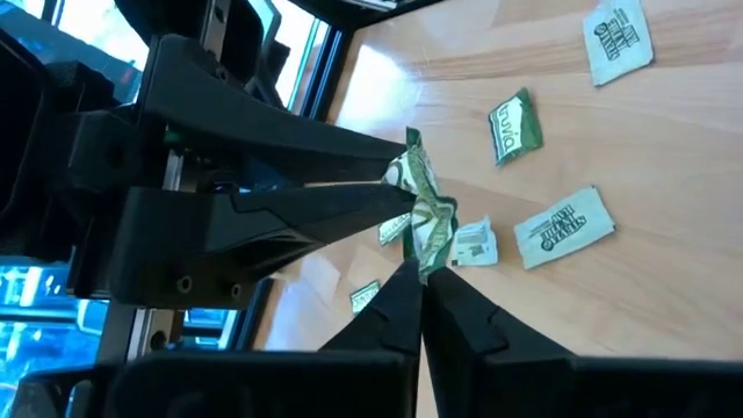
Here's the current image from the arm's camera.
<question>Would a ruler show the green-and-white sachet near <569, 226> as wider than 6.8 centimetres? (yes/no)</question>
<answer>No</answer>
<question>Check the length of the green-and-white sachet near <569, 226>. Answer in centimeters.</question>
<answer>~5.9 centimetres</answer>
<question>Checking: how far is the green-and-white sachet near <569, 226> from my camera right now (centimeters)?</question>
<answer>~23.6 centimetres</answer>
